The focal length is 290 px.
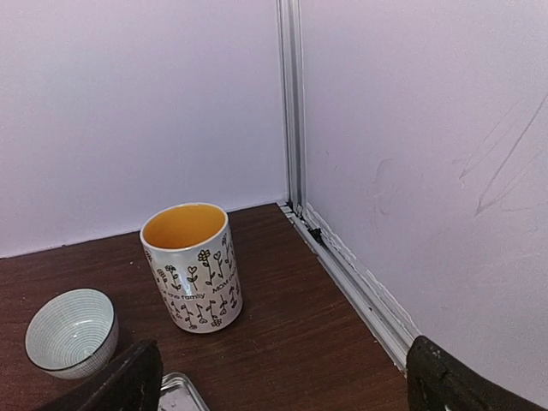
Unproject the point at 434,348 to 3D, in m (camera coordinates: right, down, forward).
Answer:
(0.050, 0.046, 0.076)

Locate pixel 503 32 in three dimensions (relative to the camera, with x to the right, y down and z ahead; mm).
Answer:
(163, -125, 141)

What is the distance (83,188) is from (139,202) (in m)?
0.113

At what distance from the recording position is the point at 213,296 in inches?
10.48

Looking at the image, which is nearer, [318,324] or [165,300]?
[165,300]

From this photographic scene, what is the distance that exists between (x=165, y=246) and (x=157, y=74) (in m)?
0.306

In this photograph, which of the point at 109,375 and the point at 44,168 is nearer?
the point at 109,375

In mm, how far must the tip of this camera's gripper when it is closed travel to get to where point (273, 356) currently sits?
196

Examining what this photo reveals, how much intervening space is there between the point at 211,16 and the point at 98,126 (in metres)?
0.269

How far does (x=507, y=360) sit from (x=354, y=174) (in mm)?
301

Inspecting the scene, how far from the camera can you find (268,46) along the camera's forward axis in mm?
465

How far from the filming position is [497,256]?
0.190 metres

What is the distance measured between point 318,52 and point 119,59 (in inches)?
12.89

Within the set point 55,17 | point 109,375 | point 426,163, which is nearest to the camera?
point 109,375

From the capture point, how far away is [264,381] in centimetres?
23.7

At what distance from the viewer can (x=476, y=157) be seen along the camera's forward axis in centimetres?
19.9

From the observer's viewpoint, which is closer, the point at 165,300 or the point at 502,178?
the point at 502,178

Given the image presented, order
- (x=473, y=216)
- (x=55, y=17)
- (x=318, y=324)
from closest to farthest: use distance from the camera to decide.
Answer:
(x=473, y=216) < (x=318, y=324) < (x=55, y=17)

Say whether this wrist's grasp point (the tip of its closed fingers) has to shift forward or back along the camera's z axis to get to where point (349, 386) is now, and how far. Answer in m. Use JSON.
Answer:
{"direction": "forward", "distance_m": 0.132}

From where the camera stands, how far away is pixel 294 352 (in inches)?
10.47

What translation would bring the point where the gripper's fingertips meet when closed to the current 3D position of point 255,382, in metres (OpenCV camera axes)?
(-0.023, 0.112, 0.144)

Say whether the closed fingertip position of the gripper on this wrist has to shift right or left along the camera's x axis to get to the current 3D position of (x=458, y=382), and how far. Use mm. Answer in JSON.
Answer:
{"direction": "right", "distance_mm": 47}

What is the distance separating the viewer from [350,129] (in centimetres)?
37.7

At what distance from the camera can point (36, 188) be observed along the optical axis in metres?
0.418

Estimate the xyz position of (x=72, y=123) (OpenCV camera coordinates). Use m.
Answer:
(-0.358, -0.139, 0.405)

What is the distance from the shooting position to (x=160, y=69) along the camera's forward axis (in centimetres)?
42.4

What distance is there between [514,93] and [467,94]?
0.148 feet
